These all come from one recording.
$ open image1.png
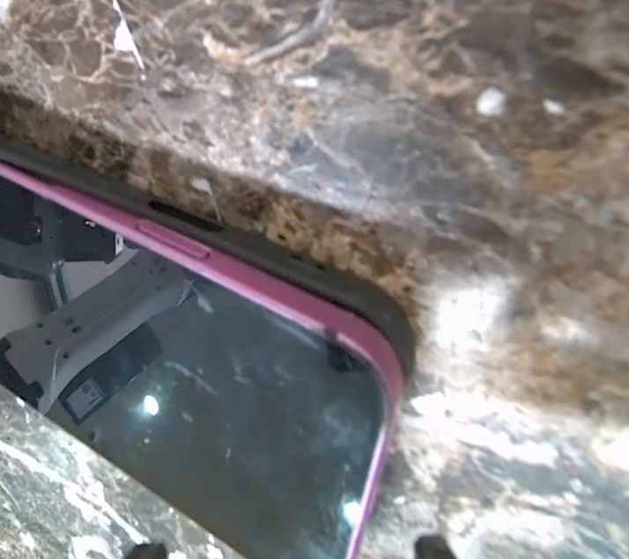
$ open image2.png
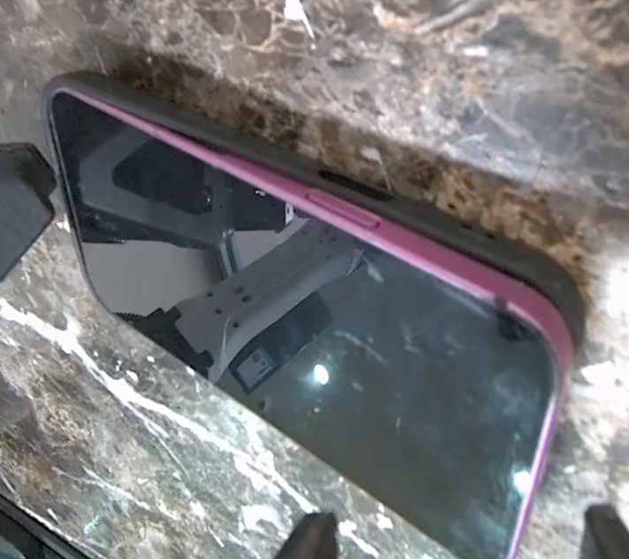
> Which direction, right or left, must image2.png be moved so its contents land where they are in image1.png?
left
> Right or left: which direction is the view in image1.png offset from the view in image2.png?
right
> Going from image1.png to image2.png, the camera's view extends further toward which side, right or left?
left
